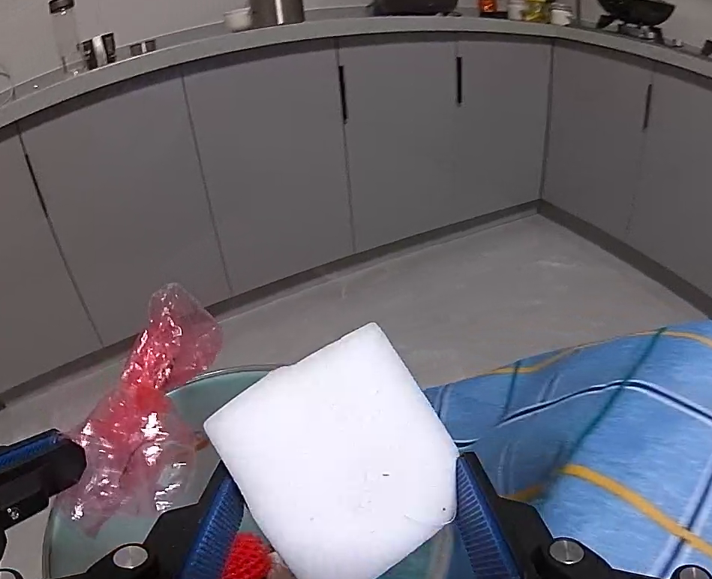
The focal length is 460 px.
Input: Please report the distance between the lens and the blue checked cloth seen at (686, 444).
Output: 19.4cm
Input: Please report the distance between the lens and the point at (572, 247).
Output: 155.8cm
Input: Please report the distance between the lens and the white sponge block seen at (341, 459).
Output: 10.4cm
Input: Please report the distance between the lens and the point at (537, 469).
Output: 24.1cm
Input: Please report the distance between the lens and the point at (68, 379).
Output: 111.7cm
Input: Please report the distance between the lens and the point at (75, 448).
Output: 13.6cm
